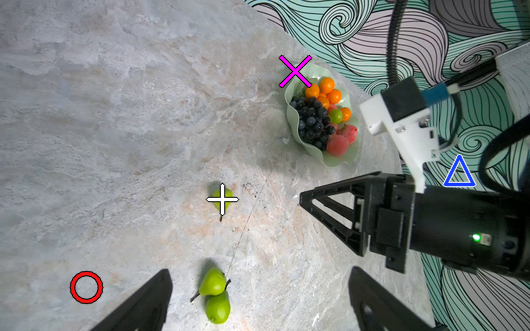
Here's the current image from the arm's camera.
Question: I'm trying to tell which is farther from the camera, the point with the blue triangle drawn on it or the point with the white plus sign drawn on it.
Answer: point with the blue triangle drawn on it

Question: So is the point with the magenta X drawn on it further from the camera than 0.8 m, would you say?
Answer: nope

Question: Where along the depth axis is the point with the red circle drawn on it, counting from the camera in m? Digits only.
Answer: 0.190

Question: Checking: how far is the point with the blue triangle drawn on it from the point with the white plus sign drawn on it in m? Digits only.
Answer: 0.798

